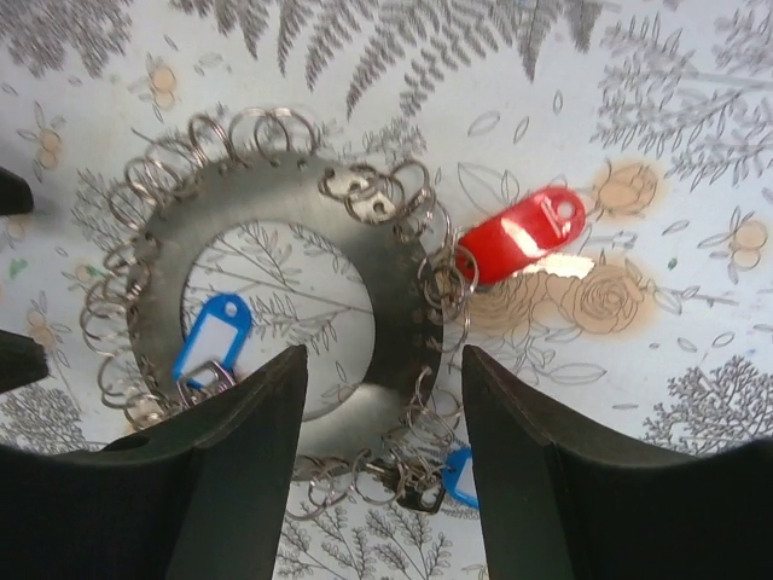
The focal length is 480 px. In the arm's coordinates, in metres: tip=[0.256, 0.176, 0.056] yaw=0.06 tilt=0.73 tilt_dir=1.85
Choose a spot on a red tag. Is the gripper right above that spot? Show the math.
Red tag: pixel (540, 224)
Going straight down, the gripper lands at: (403, 326)
Gap right in the picture ~ 0.050 m
Gap up in the picture ~ 0.041 m
Picture right, in the arm's axes = (cos(yaw), sin(yaw)) = (cos(0.06), sin(0.06)) = (0.998, 0.060)
Picture up, in the arm's axes = (-sin(yaw), cos(yaw)) = (-0.060, 0.998)
Move = gap right * picture right + gap up * picture up = 0.050 * (0.998, 0.060) + 0.041 * (-0.060, 0.998) = (0.047, 0.044) m
New position = tip + move = (0.256, 0.176) + (0.047, 0.044) = (0.303, 0.220) m
Length of the move = sqrt(0.047**2 + 0.044**2) = 0.064 m
Lined up (within 0.02 m)? 0.064 >= 0.02, so no
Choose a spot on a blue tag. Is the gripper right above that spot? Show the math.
Blue tag: pixel (219, 335)
Going straight down, the gripper lands at: (403, 326)
Gap right in the picture ~ -0.081 m
Gap up in the picture ~ -0.008 m
Picture right, in the arm's axes = (cos(yaw), sin(yaw)) = (cos(0.06), sin(0.06)) = (0.998, 0.060)
Picture up, in the arm's axes = (-sin(yaw), cos(yaw)) = (-0.060, 0.998)
Move = gap right * picture right + gap up * picture up = -0.081 * (0.998, 0.060) + (-0.008) * (-0.060, 0.998) = (-0.080, -0.013) m
New position = tip + move = (0.256, 0.176) + (-0.080, -0.013) = (0.176, 0.163) m
Length of the move = sqrt((-0.080)**2 + (-0.013)**2) = 0.081 m
Lined up (within 0.02 m)? 0.081 >= 0.02, so no
